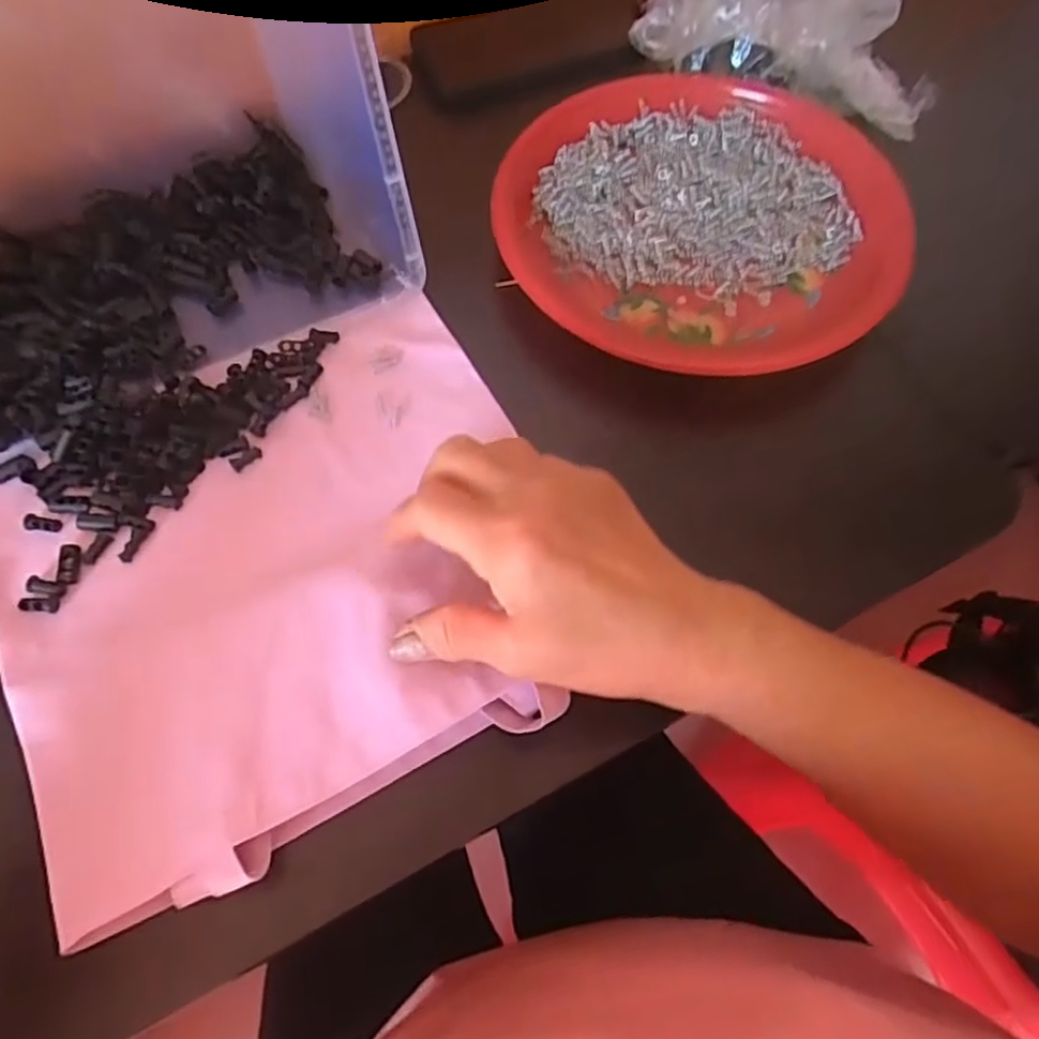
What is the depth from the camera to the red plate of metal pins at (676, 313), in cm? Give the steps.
Opposite edges: (490, 224), (913, 224)
Actual span parallel to the image plane ~ 25.2 cm
Span in the image = 913 - 490 = 423 px
Focal length ~ 720 px
Distance from the camera = focal length * actual span / span in the image = 720 * 25.2 / 423 = 42.9 cm
